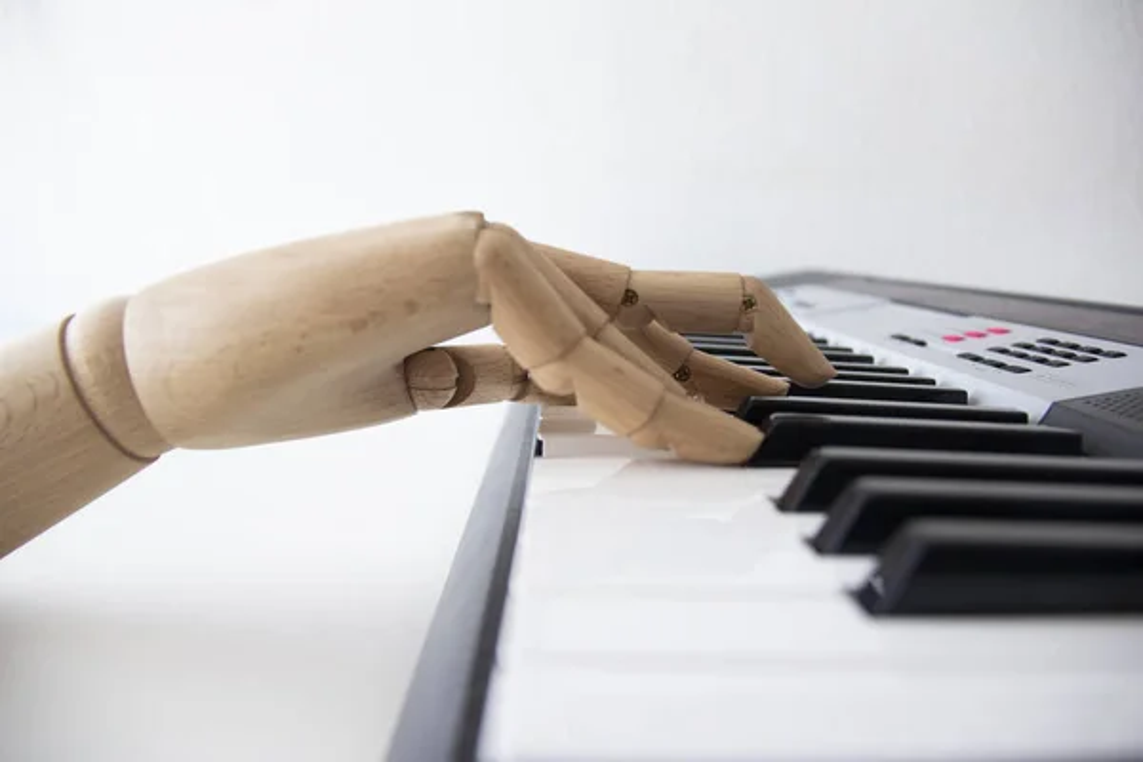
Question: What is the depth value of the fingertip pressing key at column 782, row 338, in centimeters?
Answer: 26.9 cm.

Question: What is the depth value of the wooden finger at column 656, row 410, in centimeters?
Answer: 22.4 cm.

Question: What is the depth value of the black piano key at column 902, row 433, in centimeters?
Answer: 24.8 cm.

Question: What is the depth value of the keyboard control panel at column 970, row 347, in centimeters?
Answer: 36.1 cm.

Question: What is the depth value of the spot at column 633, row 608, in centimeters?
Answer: 17.2 cm.

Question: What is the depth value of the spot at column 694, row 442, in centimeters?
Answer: 23.5 cm.

